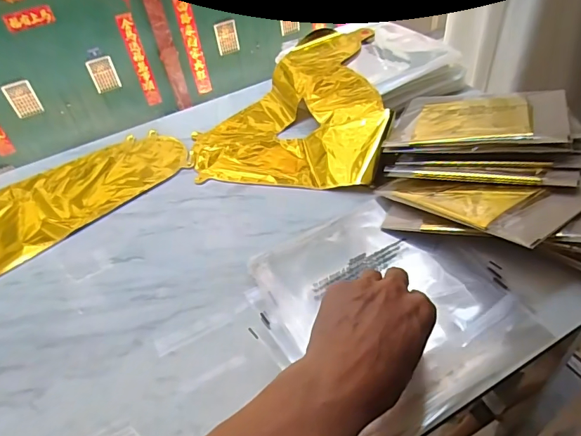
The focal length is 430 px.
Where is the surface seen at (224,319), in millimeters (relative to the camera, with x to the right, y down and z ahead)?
(-64, 99, 424)

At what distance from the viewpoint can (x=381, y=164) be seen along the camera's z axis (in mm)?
536

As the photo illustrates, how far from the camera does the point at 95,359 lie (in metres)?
0.411

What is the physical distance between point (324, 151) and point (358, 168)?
0.062 metres

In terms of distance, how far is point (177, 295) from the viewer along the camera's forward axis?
452 mm

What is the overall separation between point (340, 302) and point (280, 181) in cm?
28.6

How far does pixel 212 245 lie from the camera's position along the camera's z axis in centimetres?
49.8

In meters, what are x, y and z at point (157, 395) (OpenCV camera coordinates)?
(-0.114, 0.153, 0.378)

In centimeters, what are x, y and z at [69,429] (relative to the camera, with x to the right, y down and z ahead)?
(-18.3, 17.5, 36.6)

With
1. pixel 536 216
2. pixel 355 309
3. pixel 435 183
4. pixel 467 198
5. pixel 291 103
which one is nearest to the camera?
pixel 355 309

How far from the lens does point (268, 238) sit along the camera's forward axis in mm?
500

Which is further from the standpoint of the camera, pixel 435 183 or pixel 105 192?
pixel 105 192

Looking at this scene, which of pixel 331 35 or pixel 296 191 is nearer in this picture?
pixel 296 191

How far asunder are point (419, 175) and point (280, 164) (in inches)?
7.41

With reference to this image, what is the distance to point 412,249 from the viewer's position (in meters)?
0.461

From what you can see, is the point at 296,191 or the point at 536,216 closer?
the point at 536,216

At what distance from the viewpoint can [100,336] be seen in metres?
0.429

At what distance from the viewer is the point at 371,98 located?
602 millimetres

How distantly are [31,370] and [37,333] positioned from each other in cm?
4.0

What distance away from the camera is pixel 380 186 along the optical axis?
0.525 meters

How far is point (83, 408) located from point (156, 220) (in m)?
0.229

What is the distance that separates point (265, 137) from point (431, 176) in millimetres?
251

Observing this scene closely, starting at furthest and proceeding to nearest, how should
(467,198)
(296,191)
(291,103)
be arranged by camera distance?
(291,103), (296,191), (467,198)
